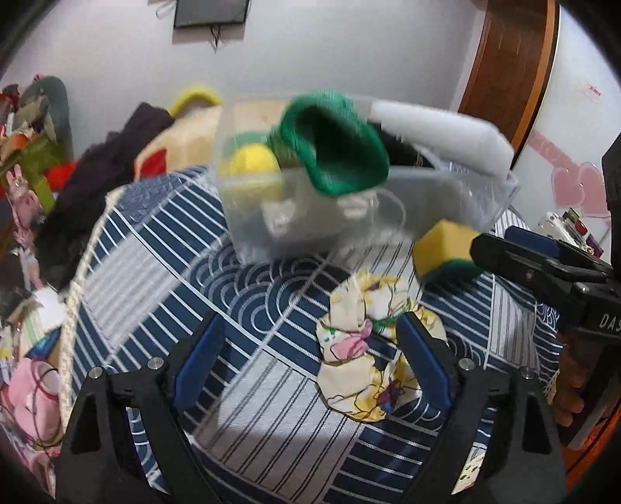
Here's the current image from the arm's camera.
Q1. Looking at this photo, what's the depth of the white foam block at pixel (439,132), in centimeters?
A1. It's 13.5cm away.

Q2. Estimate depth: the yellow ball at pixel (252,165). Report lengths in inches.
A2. 5.4in.

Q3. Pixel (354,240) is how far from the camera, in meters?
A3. Close to 0.170m.

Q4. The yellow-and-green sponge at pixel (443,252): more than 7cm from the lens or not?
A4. yes

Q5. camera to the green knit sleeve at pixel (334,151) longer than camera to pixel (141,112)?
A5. no

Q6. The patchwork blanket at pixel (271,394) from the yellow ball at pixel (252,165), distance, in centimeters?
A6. It comes to 13.4cm.

